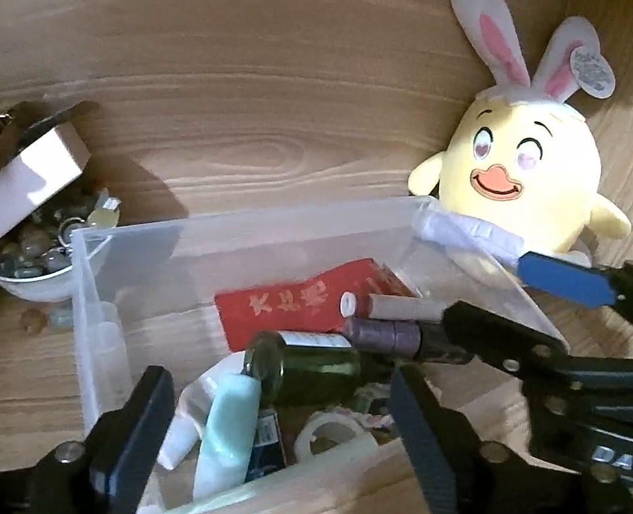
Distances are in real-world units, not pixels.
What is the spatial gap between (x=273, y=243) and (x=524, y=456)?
22.9 centimetres

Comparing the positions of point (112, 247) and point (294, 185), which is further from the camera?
point (294, 185)

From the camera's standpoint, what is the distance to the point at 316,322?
0.837ft

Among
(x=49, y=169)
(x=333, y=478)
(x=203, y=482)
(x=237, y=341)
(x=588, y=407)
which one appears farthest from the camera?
(x=237, y=341)

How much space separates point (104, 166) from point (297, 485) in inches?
10.31

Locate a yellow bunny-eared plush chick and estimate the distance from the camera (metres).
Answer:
[518, 169], 0.286 metres

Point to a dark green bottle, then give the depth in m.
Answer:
(316, 361), 0.203 m

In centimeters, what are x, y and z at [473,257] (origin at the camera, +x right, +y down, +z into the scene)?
(11.4, -0.1, 27.6)

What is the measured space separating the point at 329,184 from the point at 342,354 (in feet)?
0.666

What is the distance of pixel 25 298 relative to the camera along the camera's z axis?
0.206 metres

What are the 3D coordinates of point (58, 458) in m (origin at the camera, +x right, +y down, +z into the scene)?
(-0.055, 0.043, 0.065)

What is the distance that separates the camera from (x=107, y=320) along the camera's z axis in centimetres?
22.1

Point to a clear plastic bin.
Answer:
[127, 254]

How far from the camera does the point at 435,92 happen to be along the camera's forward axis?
348 mm

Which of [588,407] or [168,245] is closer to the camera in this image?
[588,407]

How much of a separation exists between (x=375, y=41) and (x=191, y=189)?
0.646 feet

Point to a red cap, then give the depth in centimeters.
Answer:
(387, 303), 24.7 centimeters

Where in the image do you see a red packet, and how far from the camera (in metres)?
(297, 298), 0.272 metres

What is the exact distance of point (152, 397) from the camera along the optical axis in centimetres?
9.5

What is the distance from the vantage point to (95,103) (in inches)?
9.40

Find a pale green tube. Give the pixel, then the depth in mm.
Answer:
(228, 436), 176 mm

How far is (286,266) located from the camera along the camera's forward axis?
0.932ft

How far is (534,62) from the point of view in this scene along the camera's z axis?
354 mm
